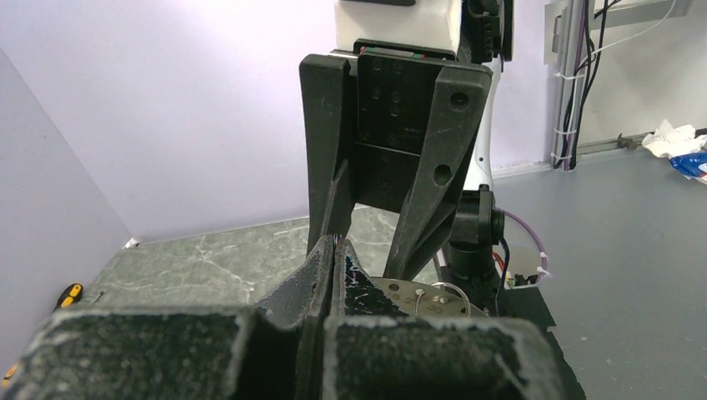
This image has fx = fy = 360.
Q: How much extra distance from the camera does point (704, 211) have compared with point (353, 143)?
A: 363 mm
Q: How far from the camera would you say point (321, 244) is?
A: 130 mm
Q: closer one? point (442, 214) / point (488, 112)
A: Point (442, 214)
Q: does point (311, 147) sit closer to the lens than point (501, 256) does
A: Yes
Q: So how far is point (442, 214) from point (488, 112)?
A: 337 mm
